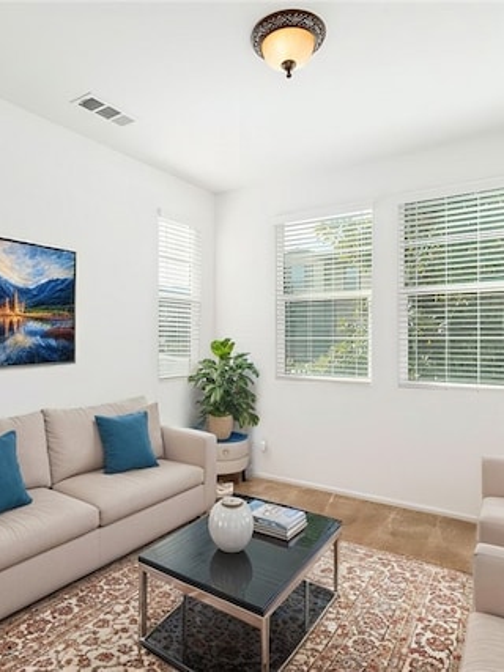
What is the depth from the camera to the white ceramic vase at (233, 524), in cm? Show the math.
Opposite edges: (230, 495), (230, 553)
Real span across the view ≈ 26.6 cm
Apparent span = 553 − 495 = 58 px
Focal length ≈ 450 px
Distance from the camera = focal length × real span ÷ apparent span = 450 × 26.6 ÷ 58 = 206.4 cm
